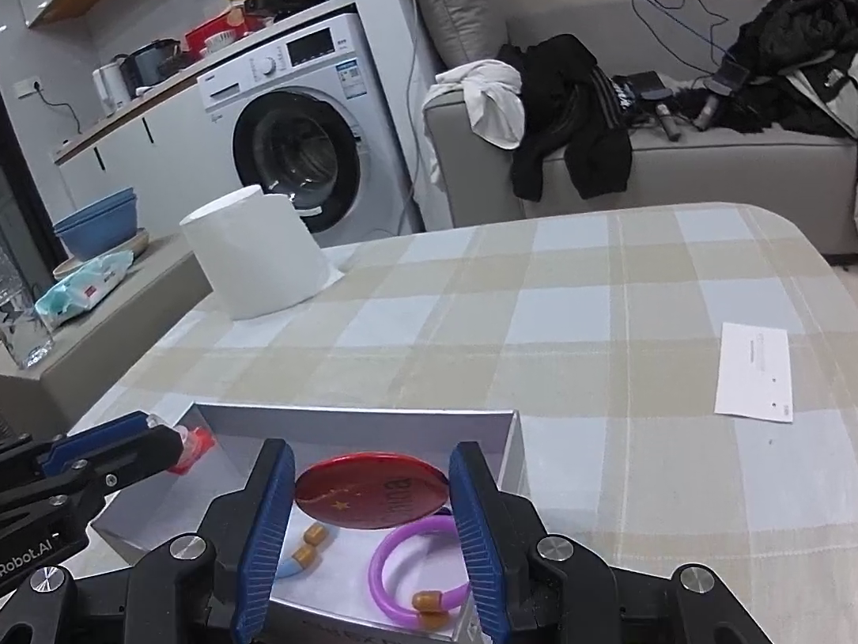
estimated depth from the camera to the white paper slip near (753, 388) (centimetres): 21.4
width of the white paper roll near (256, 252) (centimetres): 11.7
